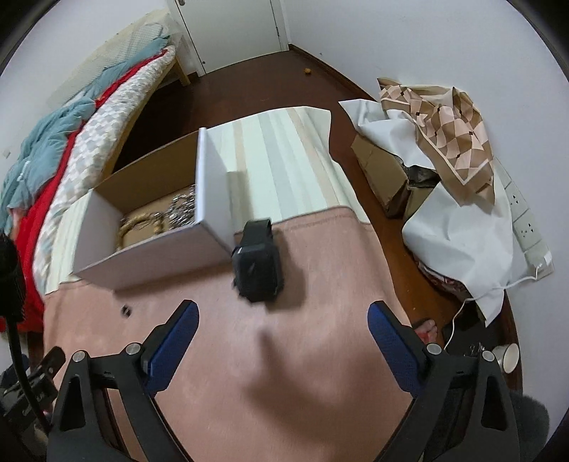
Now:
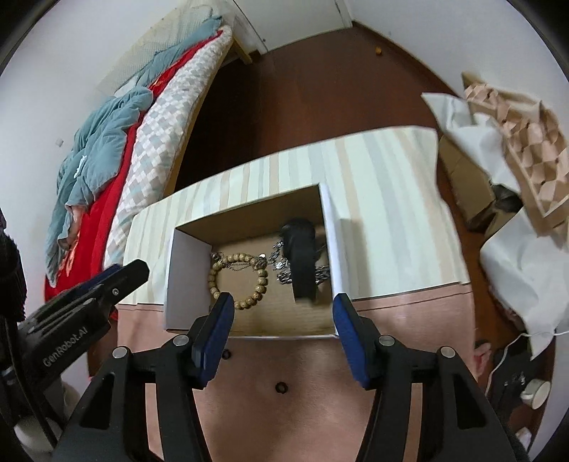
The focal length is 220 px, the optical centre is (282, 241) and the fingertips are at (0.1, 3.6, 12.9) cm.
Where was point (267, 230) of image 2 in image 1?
[169, 190]
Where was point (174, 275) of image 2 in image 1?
[83, 233]
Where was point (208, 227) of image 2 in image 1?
[115, 190]
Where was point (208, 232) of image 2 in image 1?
[116, 196]
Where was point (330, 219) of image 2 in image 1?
[202, 150]
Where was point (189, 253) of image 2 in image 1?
[97, 212]
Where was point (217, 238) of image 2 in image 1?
[126, 204]
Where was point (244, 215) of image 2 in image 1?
[144, 172]
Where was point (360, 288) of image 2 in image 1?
[243, 221]
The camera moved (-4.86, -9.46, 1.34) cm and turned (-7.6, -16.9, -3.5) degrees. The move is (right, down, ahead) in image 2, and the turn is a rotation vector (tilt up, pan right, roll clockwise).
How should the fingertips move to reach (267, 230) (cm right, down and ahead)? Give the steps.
Same point in image 1: (169, 190)
Lens distortion: too large to triangulate
Depth by eye ≈ 25.2 cm
Right of the camera = (x − centre x) × depth ÷ focal length = (267 − 282) × 25.2 ÷ 220 = -1.7 cm
Down from the camera = (y − centre y) × depth ÷ focal length = (230 − 241) × 25.2 ÷ 220 = -1.3 cm
From the fingertips = (right, down, depth) − fingertips = (-1.7, -1.3, 25.2) − (0.1, 3.6, 12.9) = (-1.8, -4.9, 12.3) cm
Would the fingertips close on that exact spot? no
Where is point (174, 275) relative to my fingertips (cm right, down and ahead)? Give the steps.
Same point in image 1: (83, 233)
Lens distortion: too large to triangulate
Depth by eye ≈ 22.2 cm
Right of the camera ≈ -12.0 cm
Down from the camera ≈ 3.7 cm
From the fingertips = (right, down, depth) − fingertips = (-12.0, 3.7, 22.2) − (0.1, 3.6, 12.9) = (-12.1, 0.1, 9.3) cm
Would the fingertips close on that exact spot? no
